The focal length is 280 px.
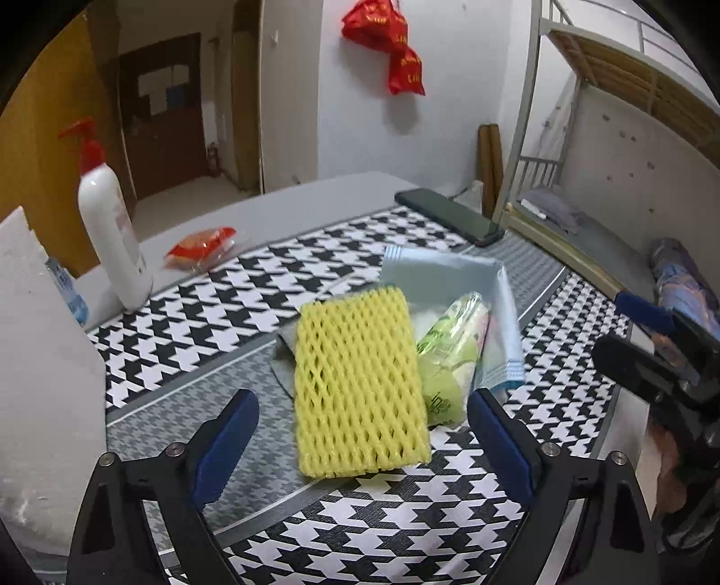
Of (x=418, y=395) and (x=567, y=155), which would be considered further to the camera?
(x=567, y=155)

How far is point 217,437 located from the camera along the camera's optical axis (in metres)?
0.075

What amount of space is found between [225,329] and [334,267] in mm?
122

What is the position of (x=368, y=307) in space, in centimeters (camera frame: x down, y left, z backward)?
(-0.4, -0.4, -17.4)

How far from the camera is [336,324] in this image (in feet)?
0.554

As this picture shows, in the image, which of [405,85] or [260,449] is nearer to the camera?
[260,449]

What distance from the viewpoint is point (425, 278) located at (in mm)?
195

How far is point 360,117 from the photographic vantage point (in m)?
1.111

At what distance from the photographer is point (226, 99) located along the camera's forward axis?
6.096 ft

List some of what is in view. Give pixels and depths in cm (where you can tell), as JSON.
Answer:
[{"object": "white foam block", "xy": [41, 360]}, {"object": "bunk bed", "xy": [636, 71]}, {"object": "yellow foam net", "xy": [360, 387]}, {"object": "red wrapper", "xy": [203, 245], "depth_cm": 25.4}, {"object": "green packet", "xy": [450, 356], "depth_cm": 15.8}]

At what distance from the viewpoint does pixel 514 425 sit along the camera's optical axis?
0.079 metres

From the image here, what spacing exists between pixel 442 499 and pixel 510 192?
139.6 centimetres

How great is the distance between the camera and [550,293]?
10.58 inches

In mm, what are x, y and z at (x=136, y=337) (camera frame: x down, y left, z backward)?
(22, 208, -192)

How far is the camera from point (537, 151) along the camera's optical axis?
1.541 metres

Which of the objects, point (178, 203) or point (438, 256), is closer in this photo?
point (438, 256)

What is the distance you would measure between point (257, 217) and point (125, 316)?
0.218 m

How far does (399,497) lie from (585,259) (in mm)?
1335
